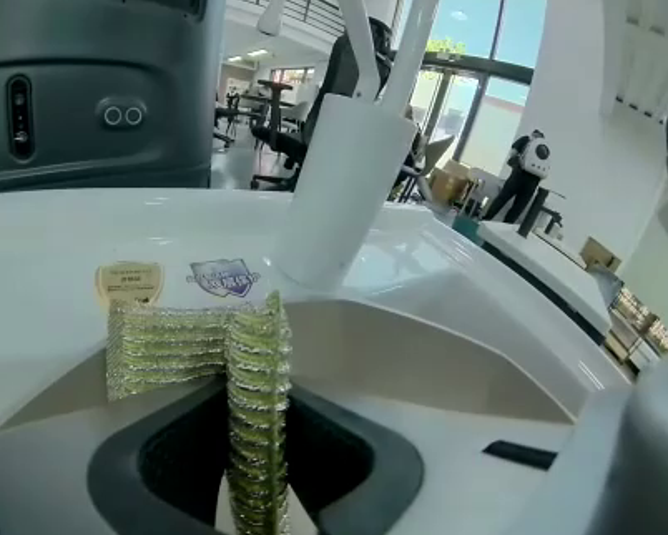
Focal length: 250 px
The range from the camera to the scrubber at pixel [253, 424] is 8.2 centimetres.
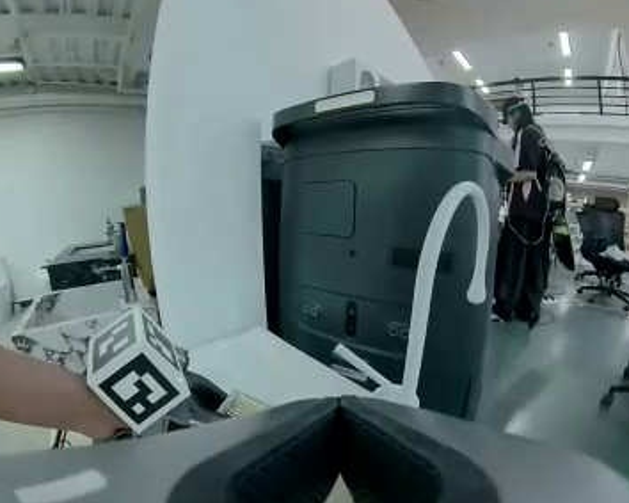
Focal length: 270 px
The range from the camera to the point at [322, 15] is 157.0 centimetres.
